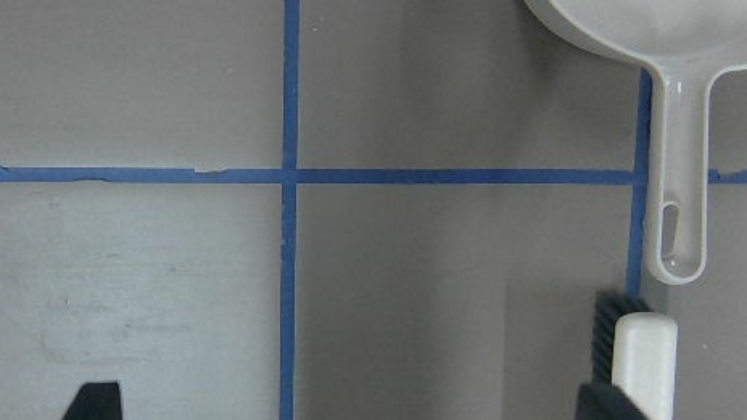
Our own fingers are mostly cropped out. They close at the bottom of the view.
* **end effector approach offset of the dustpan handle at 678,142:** 29.0cm
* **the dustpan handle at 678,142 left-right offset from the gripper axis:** Right by 20.4cm
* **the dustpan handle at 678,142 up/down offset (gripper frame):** Up by 2.6cm
